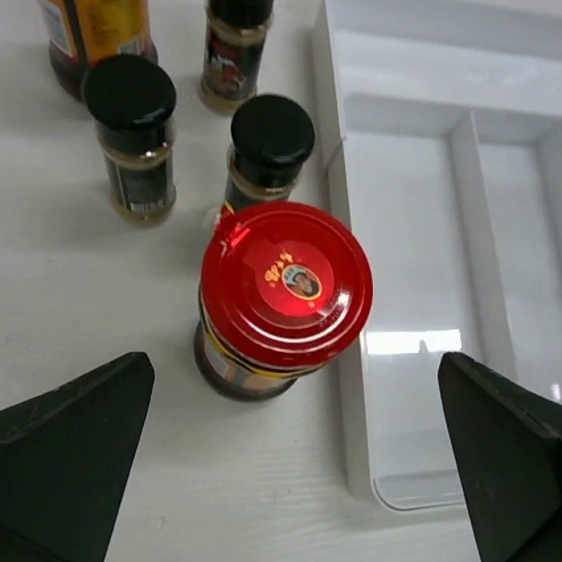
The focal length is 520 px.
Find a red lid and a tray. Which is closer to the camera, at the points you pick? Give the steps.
Red lid: at (286, 273), depth ≈ 19.0 cm
Tray: at (495, 160), depth ≈ 40.0 cm
Compare the depths: 19.0 < 40.0
Closer to the camera: red lid
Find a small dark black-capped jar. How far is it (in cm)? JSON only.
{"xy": [127, 91], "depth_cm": 23.1}
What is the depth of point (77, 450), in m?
0.105
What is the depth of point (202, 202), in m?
0.338
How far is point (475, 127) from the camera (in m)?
0.368
